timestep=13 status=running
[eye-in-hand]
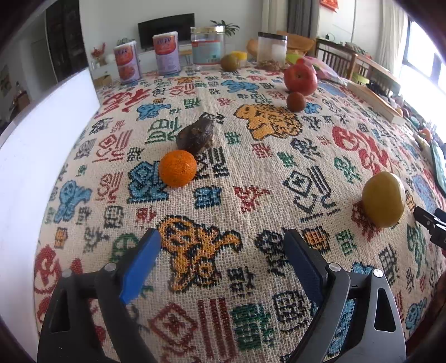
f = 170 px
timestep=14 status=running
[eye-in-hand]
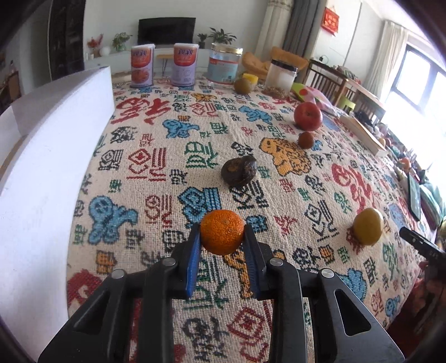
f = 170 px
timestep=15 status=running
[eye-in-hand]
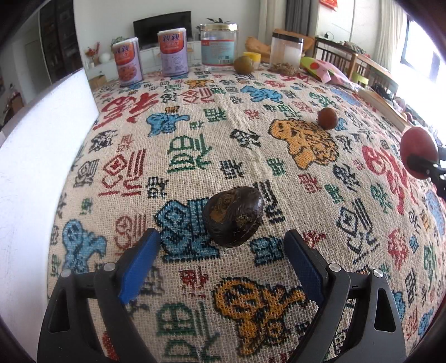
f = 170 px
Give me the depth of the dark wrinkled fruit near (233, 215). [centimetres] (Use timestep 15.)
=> 9.8
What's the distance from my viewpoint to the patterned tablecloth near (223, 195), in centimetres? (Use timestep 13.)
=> 13.7
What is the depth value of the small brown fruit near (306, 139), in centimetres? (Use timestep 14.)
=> 27.7
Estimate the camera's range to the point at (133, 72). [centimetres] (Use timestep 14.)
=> 33.5
